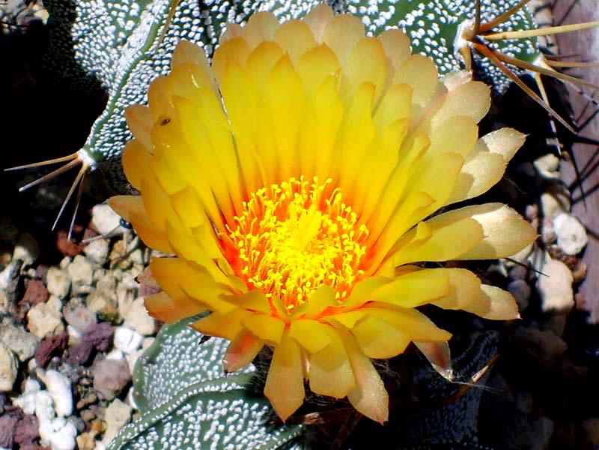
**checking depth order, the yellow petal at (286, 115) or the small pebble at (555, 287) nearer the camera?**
yellow petal

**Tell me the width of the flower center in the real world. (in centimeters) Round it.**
2

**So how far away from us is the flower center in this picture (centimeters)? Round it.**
19

